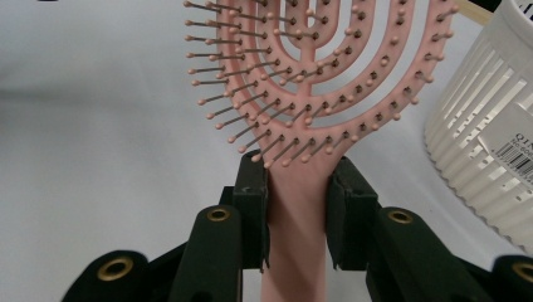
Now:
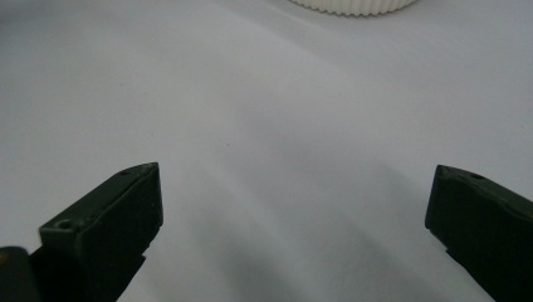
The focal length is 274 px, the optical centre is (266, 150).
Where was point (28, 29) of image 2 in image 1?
[118, 115]
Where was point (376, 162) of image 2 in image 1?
out of view
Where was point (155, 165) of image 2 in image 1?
on the gripper
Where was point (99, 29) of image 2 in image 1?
[203, 149]
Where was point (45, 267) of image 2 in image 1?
on the gripper
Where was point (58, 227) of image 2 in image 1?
on the gripper
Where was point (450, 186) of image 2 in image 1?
on the gripper
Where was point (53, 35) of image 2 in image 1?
[146, 138]
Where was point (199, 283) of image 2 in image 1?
out of view
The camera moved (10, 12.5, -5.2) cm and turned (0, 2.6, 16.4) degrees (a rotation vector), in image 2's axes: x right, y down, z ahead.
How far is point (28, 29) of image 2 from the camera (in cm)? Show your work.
Same point in image 1: (118, 115)
Lens distortion: small
With the camera's turn undone = (118, 115) rotated by (0, -2.6, -16.4) degrees = (98, 160)
Parallax in y = 160 - 29 = 131 px
Pixels from centre = 160 - 150 = 10 px
Depth = (focal length * move down - pixels from centre * move ahead) / parallax = (274 * 12.5 - 10 * (-5.2)) / 131 = (3425 - (-52)) / 131 = 3477 / 131 = 26.5 cm
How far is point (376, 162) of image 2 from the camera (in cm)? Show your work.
Same point in image 1: out of view, so can't triangulate
Estimated depth ≈ 13.9 cm
